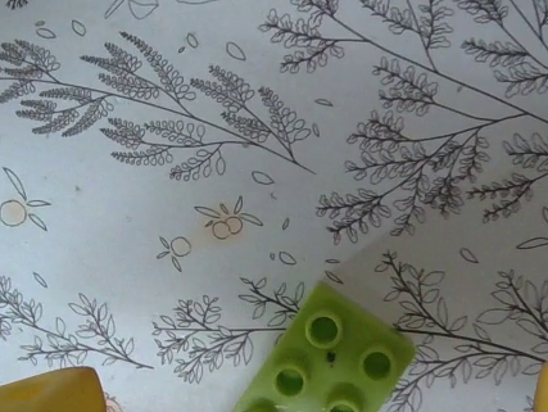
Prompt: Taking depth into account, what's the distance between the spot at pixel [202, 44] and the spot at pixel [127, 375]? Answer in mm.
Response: 98

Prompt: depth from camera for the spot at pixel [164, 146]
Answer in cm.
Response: 14.7

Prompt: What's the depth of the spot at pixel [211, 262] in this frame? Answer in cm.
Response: 14.5

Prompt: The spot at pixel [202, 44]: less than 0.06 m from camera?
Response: no

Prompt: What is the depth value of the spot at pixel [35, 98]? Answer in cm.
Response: 15.3

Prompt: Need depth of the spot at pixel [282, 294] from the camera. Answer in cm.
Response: 14.1

